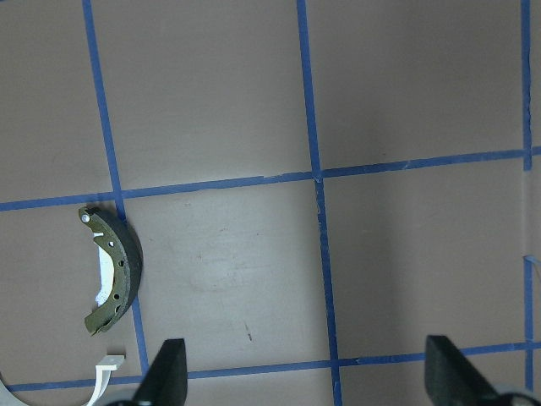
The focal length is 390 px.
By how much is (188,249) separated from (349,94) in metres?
0.265

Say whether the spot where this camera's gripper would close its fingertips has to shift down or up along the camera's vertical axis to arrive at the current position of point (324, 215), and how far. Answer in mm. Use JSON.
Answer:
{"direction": "up", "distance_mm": 43}

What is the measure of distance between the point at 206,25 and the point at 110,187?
8.63 inches

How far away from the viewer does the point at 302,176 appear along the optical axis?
460mm

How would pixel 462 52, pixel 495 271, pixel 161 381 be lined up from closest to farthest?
1. pixel 161 381
2. pixel 462 52
3. pixel 495 271

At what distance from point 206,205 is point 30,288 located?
25.1 cm

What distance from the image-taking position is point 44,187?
1.548ft

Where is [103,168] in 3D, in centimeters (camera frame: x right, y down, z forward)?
(-20.4, -4.0, 46.6)

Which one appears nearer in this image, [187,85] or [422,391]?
[187,85]

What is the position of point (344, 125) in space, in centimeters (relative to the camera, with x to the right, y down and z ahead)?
(8.1, -8.8, 45.1)

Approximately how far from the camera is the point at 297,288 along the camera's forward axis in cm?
48.1

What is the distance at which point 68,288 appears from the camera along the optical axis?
0.490 m

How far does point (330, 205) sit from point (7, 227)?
39.8cm

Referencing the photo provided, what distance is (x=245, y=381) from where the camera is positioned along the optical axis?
501 mm

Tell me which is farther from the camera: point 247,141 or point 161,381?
point 247,141

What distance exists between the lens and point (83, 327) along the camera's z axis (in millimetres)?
497

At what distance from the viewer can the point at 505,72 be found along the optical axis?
17.20 inches

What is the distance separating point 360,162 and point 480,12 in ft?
0.683

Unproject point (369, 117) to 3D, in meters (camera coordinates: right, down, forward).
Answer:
(0.110, -0.097, 0.449)

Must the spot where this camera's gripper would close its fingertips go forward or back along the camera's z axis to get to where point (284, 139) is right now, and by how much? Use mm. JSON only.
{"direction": "forward", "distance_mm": 295}

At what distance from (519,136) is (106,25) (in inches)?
19.16

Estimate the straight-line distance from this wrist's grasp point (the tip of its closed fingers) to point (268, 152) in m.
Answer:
0.320

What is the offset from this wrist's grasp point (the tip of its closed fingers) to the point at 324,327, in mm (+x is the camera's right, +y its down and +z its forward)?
(50, 98, 327)

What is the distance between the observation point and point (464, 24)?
1.412 ft

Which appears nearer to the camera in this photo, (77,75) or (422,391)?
(77,75)

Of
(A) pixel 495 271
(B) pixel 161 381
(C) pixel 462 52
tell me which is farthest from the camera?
(A) pixel 495 271

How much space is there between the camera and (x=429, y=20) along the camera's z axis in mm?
431
